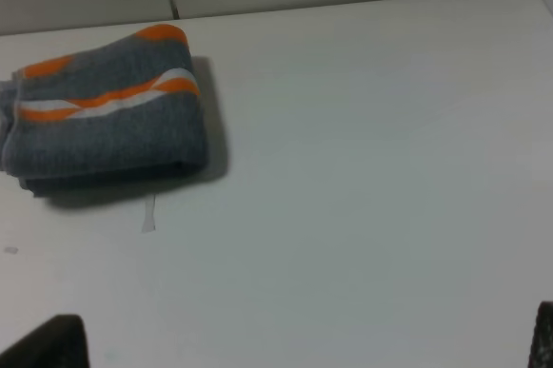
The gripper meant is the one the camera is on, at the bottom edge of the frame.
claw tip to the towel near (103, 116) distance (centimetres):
43
